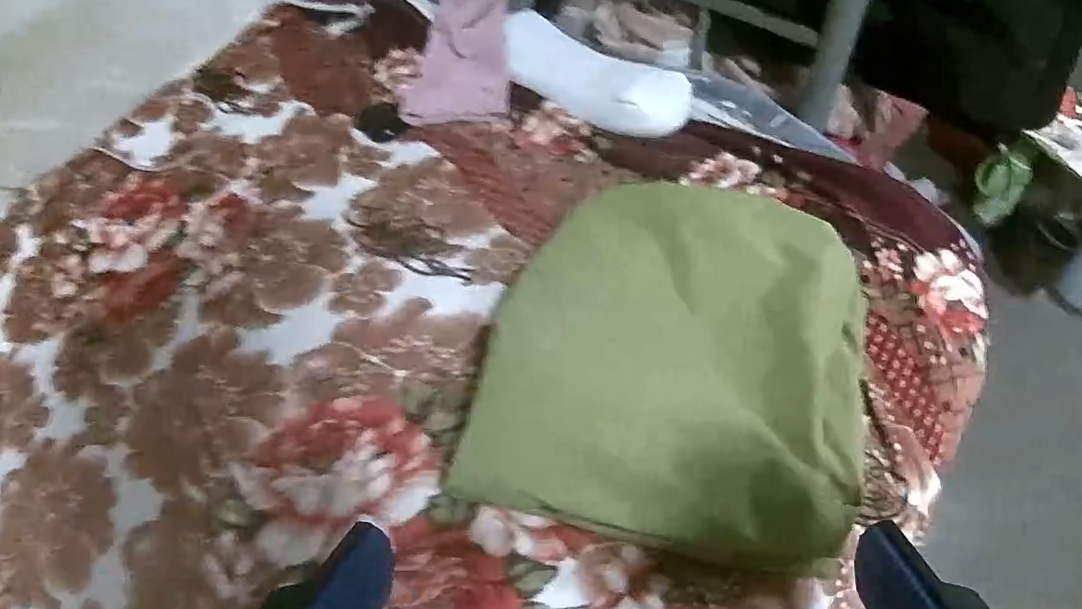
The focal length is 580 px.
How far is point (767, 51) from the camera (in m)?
0.780
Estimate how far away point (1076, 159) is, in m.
1.524
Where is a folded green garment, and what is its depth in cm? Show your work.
Pixel: (669, 370)
Edge pixels: (494, 316), (865, 414)
Size in the image = sqrt((865 - 494)**2 + (414 - 316)**2) = 384 px
Actual size ~ 32.3 cm
Depth = focal length * actual size / size in the image = 580 * 32.3 / 384 = 48.8 cm
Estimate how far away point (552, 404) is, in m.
0.437
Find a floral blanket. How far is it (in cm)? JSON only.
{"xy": [148, 352], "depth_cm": 49.2}
